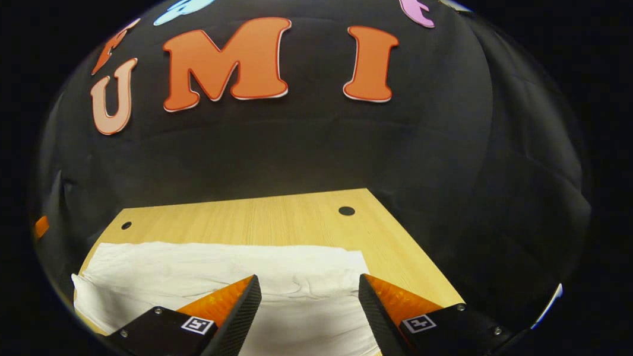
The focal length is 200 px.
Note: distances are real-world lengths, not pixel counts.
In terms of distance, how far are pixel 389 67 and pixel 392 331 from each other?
0.678 metres

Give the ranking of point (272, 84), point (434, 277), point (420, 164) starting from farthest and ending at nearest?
point (420, 164), point (272, 84), point (434, 277)

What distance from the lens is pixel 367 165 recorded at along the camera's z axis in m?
0.674

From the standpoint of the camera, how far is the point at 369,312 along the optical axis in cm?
9.1

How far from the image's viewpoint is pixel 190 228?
45.6 cm

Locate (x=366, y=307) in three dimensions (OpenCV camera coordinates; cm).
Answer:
(3.7, 10.1, 10.1)

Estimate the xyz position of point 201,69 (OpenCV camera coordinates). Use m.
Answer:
(-0.295, -0.342, 0.360)

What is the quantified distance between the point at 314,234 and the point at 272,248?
0.405ft

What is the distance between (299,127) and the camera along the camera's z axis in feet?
1.773

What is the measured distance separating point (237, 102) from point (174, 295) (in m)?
0.548

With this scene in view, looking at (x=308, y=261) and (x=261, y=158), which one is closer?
(x=308, y=261)

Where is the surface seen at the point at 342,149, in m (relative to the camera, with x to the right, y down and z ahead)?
(0.087, -0.108, 0.616)

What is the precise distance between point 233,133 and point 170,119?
213mm

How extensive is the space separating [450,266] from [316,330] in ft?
2.307

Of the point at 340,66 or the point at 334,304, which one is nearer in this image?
the point at 334,304

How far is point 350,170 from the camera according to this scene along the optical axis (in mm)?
668

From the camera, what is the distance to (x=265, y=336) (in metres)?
0.187

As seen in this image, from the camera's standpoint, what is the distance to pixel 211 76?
383 millimetres

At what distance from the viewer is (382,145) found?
2.104ft

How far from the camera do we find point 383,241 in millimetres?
453

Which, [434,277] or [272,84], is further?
[272,84]

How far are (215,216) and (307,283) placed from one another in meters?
0.377

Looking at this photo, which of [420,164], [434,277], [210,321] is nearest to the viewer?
[210,321]
